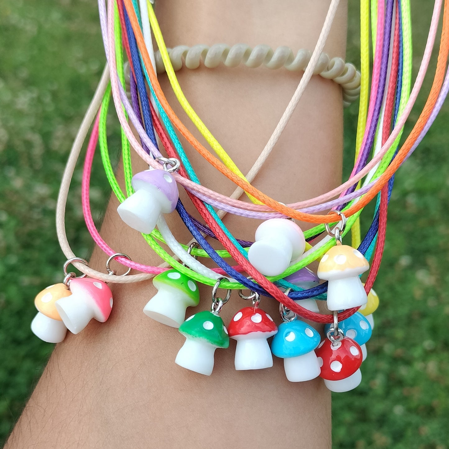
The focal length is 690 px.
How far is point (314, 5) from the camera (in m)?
0.232
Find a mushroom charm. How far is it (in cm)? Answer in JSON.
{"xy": [201, 341], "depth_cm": 18.2}
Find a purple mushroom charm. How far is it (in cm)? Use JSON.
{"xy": [149, 199], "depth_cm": 18.0}
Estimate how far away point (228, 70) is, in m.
0.219
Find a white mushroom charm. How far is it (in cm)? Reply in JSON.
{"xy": [343, 277], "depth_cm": 17.9}
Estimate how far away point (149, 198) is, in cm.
18.1
